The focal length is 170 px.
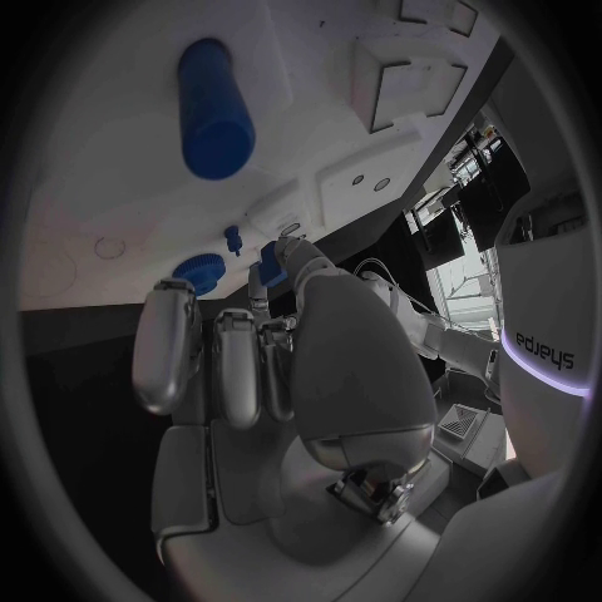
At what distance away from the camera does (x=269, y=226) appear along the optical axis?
15.8 cm

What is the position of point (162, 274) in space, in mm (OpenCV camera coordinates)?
(-136, -21, 137)

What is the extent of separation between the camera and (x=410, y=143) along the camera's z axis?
111 mm

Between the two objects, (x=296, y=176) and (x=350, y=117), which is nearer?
(x=350, y=117)

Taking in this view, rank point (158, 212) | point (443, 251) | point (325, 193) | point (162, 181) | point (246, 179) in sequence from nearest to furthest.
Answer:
1. point (162, 181)
2. point (158, 212)
3. point (246, 179)
4. point (325, 193)
5. point (443, 251)

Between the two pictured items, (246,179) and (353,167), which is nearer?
(246,179)

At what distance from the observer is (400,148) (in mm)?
116

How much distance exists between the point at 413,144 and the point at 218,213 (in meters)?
0.187

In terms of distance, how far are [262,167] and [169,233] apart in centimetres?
8.0

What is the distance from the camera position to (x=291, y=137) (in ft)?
0.279

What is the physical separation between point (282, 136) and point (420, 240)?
1.730 meters

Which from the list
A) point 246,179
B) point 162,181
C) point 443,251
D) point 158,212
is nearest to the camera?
point 162,181

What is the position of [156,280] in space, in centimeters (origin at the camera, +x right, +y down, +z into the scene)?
(-14.7, -1.7, 13.9)

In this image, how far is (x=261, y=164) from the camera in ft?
0.313

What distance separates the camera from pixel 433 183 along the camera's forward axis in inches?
37.37

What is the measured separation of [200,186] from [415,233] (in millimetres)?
1798

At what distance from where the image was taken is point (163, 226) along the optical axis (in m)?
0.091

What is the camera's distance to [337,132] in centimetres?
9.3

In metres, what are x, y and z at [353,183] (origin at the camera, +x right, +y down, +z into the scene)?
(0.057, -0.094, 0.149)

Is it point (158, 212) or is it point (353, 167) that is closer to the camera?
point (158, 212)

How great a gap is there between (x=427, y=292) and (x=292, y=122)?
1.530 m

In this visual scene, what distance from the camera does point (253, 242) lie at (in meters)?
0.190

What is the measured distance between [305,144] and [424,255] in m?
1.688
